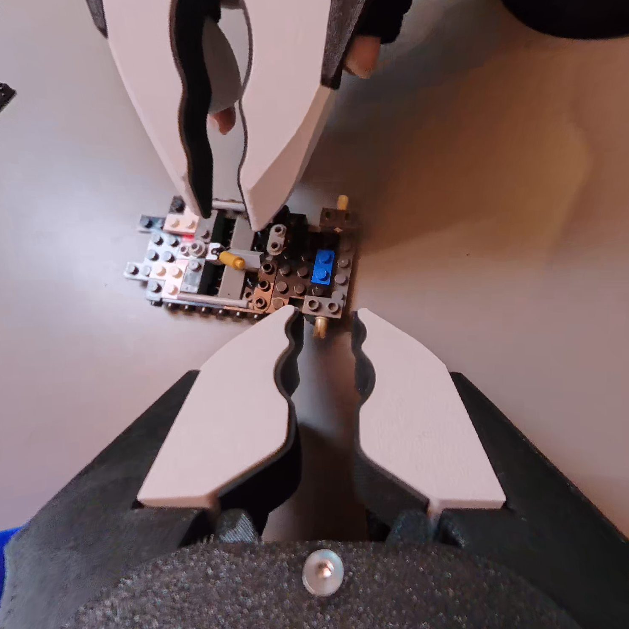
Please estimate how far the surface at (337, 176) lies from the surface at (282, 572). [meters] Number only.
0.164
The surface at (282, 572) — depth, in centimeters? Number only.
4.6
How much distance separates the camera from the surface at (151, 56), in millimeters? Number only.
111
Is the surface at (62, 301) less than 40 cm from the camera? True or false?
true
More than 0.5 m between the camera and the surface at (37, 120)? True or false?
false
